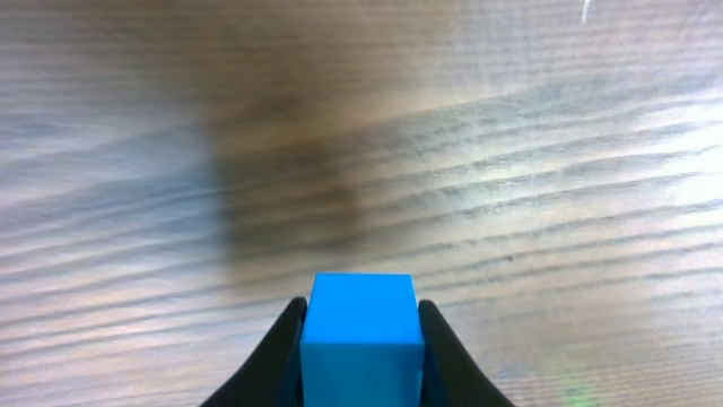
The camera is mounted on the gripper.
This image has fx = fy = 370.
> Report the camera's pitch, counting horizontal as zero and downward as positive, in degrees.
68
